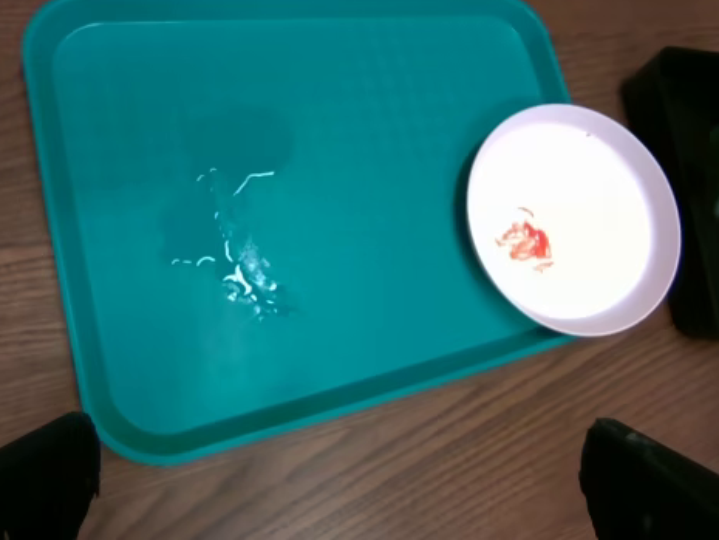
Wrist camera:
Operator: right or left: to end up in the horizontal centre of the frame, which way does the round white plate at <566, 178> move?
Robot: left
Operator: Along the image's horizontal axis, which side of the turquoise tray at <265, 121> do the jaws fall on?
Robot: right
